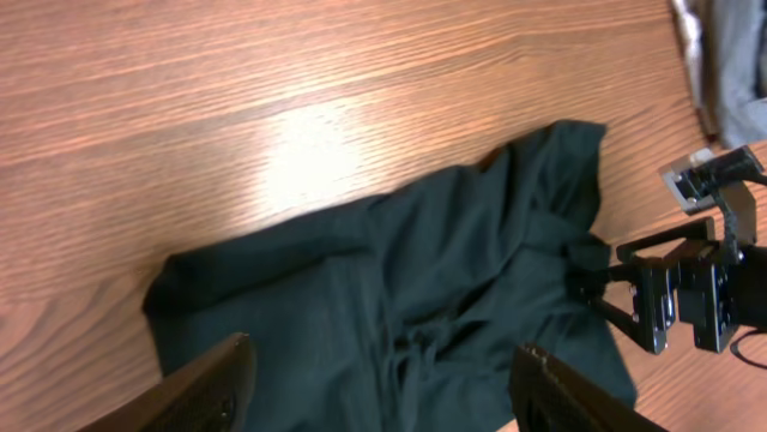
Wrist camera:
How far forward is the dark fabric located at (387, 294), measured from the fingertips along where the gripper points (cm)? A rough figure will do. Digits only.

19

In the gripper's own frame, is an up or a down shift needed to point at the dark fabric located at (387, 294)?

down

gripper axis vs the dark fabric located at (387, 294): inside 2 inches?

Nope.

